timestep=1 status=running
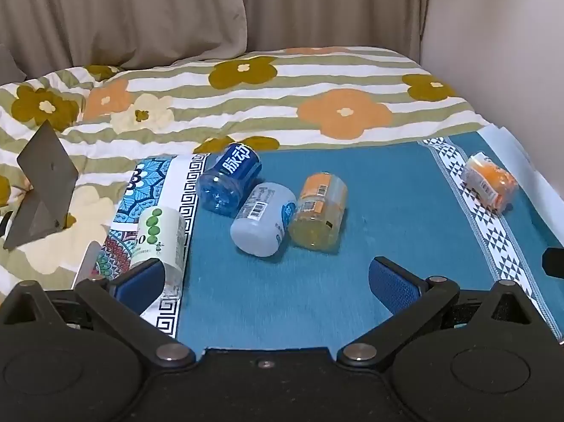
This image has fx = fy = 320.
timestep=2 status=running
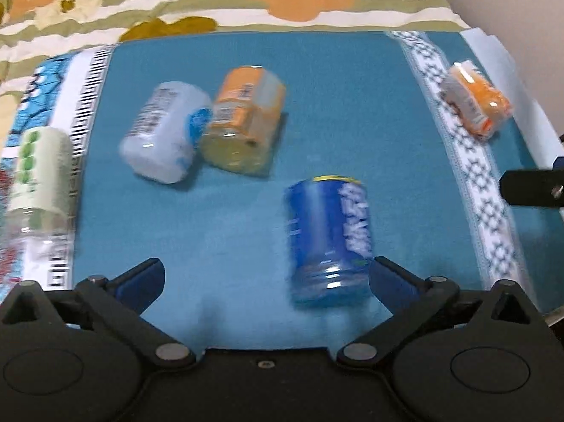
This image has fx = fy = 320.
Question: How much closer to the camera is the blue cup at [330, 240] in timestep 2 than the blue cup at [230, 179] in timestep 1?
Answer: 20.6 cm.

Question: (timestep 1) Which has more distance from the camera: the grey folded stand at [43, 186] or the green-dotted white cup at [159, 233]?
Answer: The grey folded stand.

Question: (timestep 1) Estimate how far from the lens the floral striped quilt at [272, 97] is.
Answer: 104.0 cm.

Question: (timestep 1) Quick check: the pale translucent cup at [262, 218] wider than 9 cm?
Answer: No.

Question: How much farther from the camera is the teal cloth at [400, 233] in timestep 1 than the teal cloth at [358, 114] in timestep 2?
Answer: 6.4 cm.

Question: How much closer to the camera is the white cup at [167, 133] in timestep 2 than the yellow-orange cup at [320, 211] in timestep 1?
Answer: 11.4 cm.

